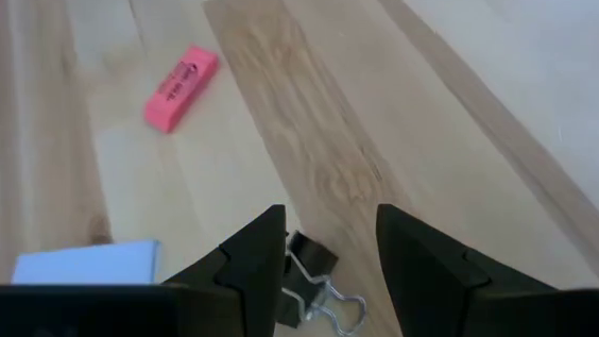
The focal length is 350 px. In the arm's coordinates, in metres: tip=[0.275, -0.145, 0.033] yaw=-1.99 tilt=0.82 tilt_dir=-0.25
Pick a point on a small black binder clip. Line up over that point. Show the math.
Small black binder clip: at (307, 287)
Spot straight below the gripper: (342, 248)
Gap right in the picture ≈ -0.013 m
Gap up in the picture ≈ -0.017 m
Picture right, in the arm's axes = (cos(yaw), sin(yaw)) = (cos(-1.99), sin(-1.99)) = (-0.407, -0.913)
Picture up, in the arm's axes = (-sin(yaw), cos(yaw)) = (0.913, -0.407)
Move = gap right × picture right + gap up × picture up = -0.013 × (-0.407, -0.913) + (-0.017) × (0.913, -0.407) = (-0.010, 0.019) m
New position = tip + move = (0.275, -0.145) + (-0.010, 0.019) = (0.265, -0.126) m
Length of the move = √((-0.010)² + 0.019²) = 0.021 m
Already lined up (within 0.02 m)? 0.021 ≥ 0.02, so no
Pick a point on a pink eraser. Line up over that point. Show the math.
Pink eraser: at (183, 84)
Spot straight below the gripper: (342, 248)
Gap right in the picture ≈ -0.080 m
Gap up in the picture ≈ 0.087 m
Picture right, in the arm's axes = (cos(yaw), sin(yaw)) = (cos(-1.99), sin(-1.99)) = (-0.407, -0.913)
Picture up, in the arm's axes = (-sin(yaw), cos(yaw)) = (0.913, -0.407)
Move = gap right × picture right + gap up × picture up = -0.080 × (-0.407, -0.913) + 0.087 × (0.913, -0.407) = (0.112, 0.038) m
New position = tip + move = (0.275, -0.145) + (0.112, 0.038) = (0.387, -0.107) m
Length of the move = √(0.112² + 0.038²) = 0.118 m
Already lined up (within 0.02 m)? 0.118 ≥ 0.02, so no
